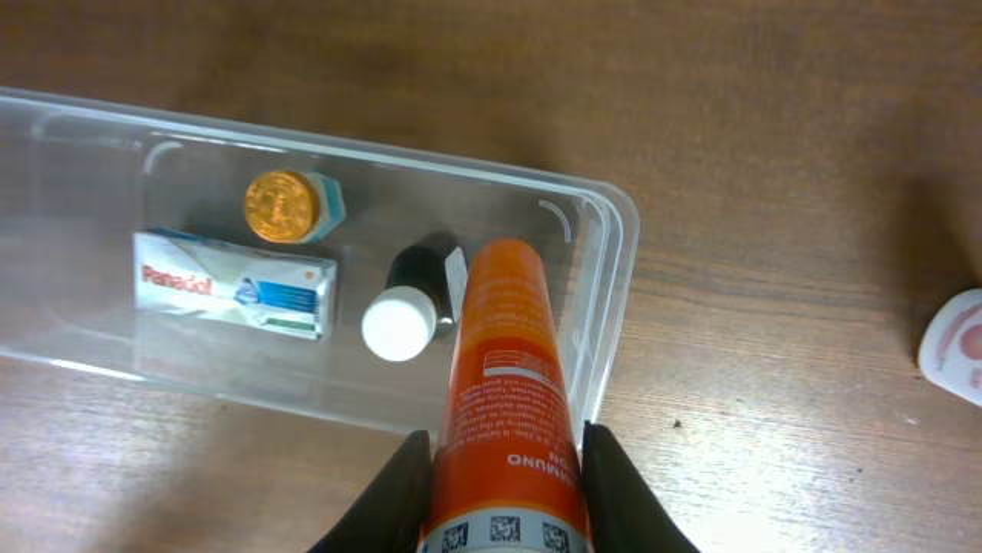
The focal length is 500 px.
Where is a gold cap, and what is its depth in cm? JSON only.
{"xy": [281, 206], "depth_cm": 26.9}
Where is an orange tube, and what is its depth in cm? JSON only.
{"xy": [507, 467], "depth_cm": 7.7}
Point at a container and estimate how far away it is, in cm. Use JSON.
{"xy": [114, 169], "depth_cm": 33.1}
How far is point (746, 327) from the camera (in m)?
0.318
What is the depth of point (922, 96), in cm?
28.3
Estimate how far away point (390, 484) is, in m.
0.071
